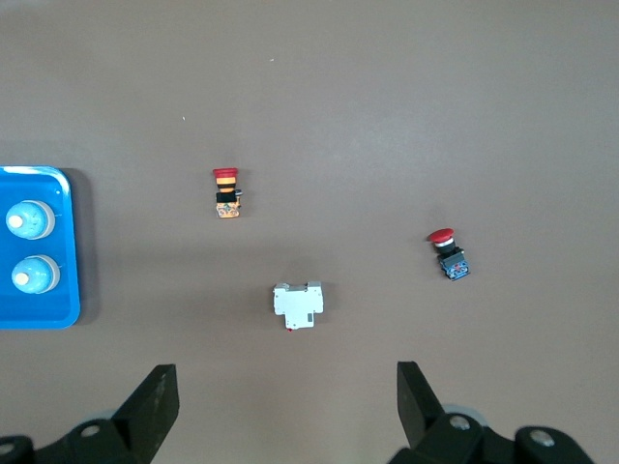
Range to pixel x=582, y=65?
The range from the camera to pixel x=582, y=65 is 57 cm.
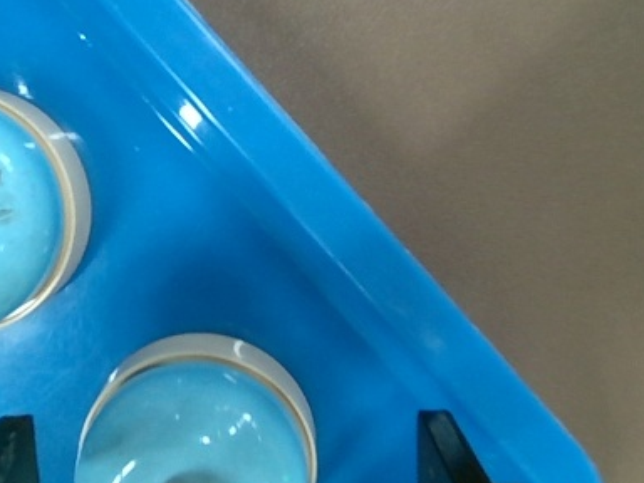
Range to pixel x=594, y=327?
The range from the camera to pixel x=594, y=327 is 19 cm.
